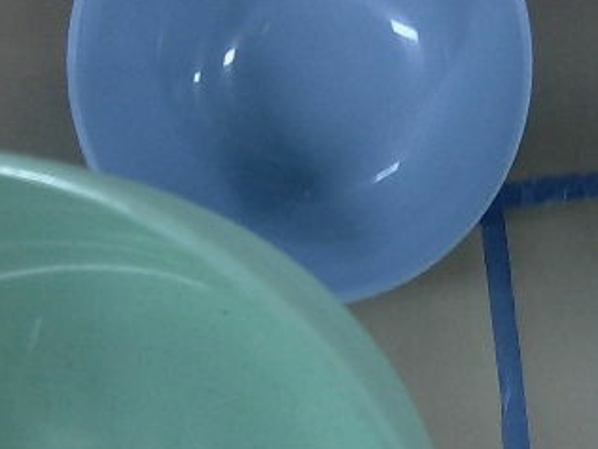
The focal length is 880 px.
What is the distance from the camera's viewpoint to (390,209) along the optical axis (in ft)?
1.08

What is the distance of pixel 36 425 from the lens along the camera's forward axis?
0.601ft

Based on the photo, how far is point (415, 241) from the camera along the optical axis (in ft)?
0.98

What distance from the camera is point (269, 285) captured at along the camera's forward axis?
0.493 ft

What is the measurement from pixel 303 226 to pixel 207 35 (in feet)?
0.26

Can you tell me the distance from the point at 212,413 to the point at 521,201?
0.20m

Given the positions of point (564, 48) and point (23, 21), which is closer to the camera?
point (564, 48)

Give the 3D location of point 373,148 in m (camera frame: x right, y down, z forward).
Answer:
(0.029, -0.029, 0.340)

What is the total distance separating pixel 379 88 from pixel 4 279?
0.20m

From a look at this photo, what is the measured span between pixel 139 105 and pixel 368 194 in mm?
90

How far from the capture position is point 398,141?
0.34 meters

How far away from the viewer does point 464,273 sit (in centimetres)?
34.6

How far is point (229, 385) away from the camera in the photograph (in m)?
0.17

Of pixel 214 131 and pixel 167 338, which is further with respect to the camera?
pixel 214 131

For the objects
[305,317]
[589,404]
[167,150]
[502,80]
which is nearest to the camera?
[305,317]

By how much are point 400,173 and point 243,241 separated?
0.18 meters

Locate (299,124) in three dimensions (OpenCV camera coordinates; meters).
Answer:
(0.001, -0.039, 0.342)

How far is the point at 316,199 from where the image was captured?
0.34 meters

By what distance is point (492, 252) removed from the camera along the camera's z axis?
0.34m

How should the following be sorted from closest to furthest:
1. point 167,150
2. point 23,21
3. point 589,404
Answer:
point 167,150, point 589,404, point 23,21

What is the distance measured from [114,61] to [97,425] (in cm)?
15.7

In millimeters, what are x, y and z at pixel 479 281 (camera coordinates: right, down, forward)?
(72, 23, 345)

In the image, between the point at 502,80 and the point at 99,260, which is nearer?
the point at 99,260
